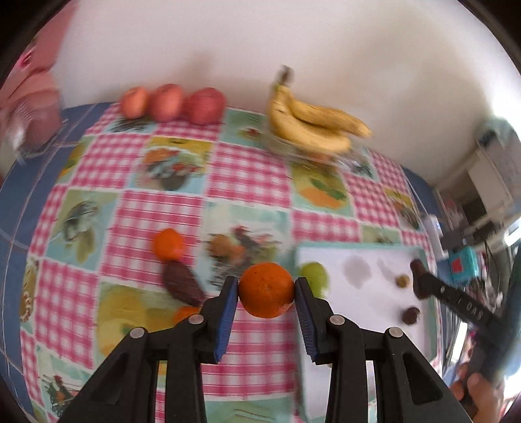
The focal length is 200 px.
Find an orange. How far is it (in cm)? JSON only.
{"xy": [266, 288], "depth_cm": 10.2}
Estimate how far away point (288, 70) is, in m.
0.239
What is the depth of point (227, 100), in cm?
36.5
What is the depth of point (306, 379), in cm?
18.9
